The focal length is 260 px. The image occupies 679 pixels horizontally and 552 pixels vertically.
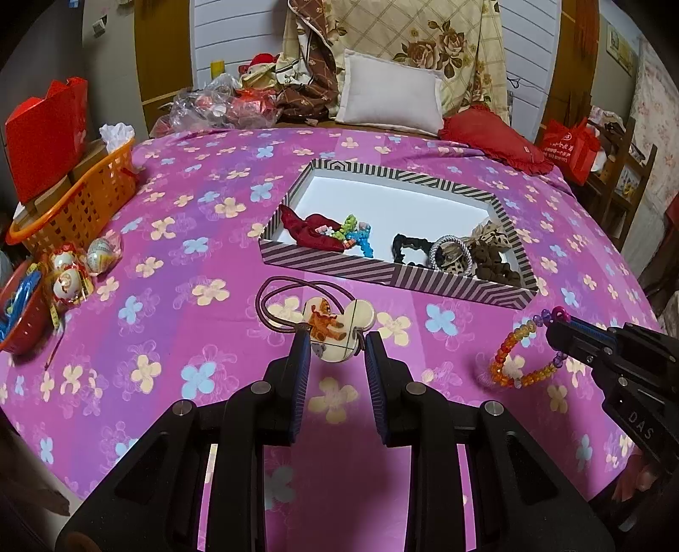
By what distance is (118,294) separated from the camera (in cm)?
24.9

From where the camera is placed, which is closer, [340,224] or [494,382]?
[494,382]

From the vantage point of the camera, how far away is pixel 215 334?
23.0 cm

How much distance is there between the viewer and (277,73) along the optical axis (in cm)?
75.0

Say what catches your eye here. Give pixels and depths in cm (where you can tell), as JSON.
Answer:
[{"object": "cream mouse-head hair tie", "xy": [339, 327]}, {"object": "bracelet", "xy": [517, 356]}, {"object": "red bowl", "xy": [21, 314]}, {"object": "orange basket", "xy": [80, 199]}, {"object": "red scrunchie", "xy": [310, 231], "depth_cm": 26.7}, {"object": "striped box", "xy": [382, 276], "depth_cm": 27.0}]

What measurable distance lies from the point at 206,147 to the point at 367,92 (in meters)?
0.61

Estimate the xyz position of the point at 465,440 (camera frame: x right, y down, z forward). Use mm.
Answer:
(41, 51, 64)

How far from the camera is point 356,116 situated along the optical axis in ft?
2.62

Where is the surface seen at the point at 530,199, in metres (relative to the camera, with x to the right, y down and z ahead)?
(0.471, -0.190, 0.485)

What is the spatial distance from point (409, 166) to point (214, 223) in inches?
15.73

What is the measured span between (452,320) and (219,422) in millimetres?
247

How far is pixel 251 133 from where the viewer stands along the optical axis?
25.02 inches

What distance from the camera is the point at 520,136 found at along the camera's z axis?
0.65 meters

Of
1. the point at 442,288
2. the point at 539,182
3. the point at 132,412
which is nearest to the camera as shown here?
the point at 132,412

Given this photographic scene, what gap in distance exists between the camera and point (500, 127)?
26.70 inches

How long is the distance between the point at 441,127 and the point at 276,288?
905 millimetres

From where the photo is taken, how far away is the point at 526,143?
626 millimetres

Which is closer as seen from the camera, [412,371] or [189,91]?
[412,371]
